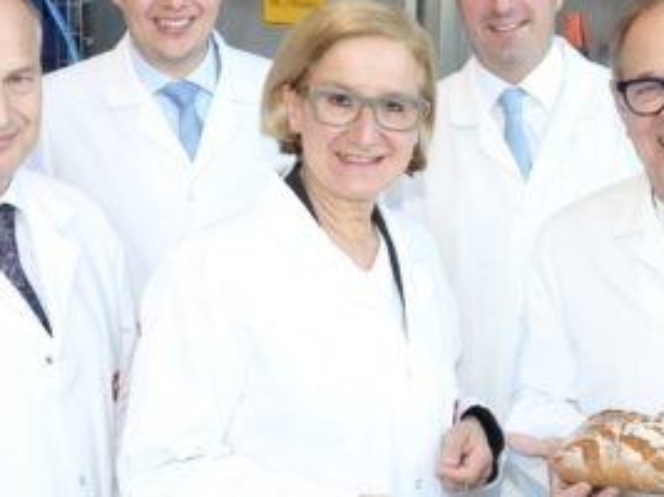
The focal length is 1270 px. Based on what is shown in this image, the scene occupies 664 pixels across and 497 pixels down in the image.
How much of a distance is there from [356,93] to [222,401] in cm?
44

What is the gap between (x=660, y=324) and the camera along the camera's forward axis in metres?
1.73

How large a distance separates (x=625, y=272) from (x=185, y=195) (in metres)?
0.89

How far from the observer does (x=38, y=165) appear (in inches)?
95.7

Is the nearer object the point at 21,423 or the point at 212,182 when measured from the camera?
the point at 21,423

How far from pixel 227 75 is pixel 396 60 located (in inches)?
30.6

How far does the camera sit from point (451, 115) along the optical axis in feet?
7.72

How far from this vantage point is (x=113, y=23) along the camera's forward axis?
4887mm

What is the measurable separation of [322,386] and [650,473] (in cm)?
45

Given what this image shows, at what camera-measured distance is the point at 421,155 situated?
5.93 ft

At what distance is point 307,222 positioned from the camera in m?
1.71

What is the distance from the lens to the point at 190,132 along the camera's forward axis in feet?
7.83

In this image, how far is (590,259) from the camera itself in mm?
1831

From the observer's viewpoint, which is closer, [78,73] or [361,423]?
[361,423]

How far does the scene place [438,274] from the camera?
6.20 ft

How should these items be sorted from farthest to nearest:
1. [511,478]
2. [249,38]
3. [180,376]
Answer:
[249,38] > [511,478] > [180,376]

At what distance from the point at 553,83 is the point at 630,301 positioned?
67 centimetres

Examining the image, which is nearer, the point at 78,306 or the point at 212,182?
the point at 78,306

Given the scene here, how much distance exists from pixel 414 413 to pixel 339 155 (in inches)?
14.5

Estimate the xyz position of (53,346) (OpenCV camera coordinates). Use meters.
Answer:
(-0.37, 0.13, 1.73)

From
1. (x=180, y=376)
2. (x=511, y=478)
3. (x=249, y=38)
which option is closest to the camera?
(x=180, y=376)

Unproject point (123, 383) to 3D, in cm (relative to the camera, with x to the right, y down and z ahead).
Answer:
(-32, 21, 195)

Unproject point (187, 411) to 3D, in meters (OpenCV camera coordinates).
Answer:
(-0.19, 0.21, 1.65)
